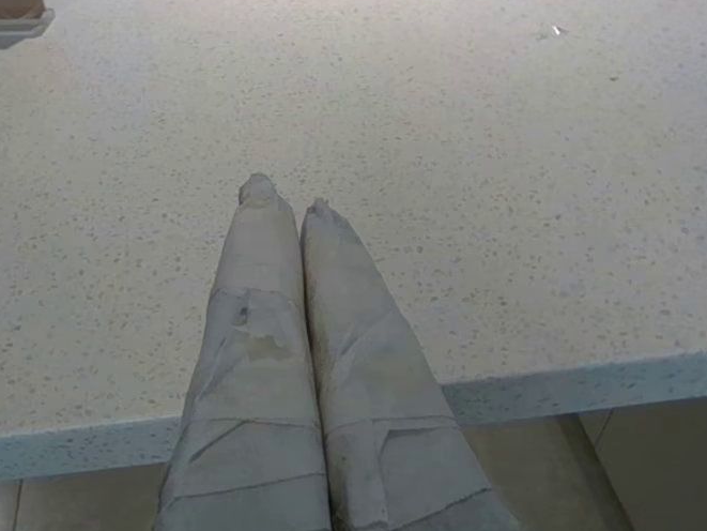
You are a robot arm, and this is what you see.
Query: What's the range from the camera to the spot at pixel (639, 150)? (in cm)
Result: 45 centimeters
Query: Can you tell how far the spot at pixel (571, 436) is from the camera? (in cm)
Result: 128 centimeters
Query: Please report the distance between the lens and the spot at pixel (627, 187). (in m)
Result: 0.43 meters
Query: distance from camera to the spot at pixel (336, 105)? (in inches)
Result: 19 inches
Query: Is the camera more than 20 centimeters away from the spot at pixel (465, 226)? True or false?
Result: True
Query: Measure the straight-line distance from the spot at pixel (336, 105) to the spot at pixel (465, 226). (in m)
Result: 0.14 meters
